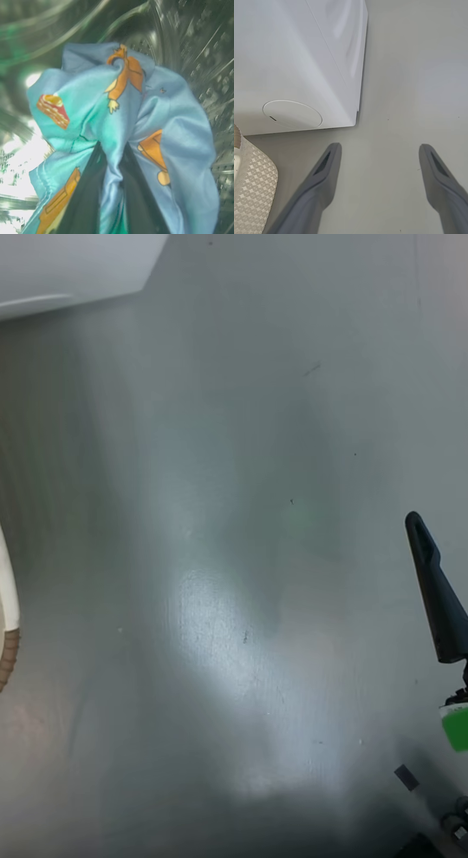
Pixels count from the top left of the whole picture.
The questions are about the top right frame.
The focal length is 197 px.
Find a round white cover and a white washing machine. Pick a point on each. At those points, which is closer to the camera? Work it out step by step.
Round white cover: at (291, 113), depth ≈ 36.7 cm
White washing machine: at (258, 53), depth ≈ 24.2 cm
Depths: 24.2 < 36.7
Closer to the camera: white washing machine
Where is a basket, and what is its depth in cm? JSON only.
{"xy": [253, 173], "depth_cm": 33.1}
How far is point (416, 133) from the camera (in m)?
0.38
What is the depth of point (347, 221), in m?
0.32
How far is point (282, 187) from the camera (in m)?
0.39
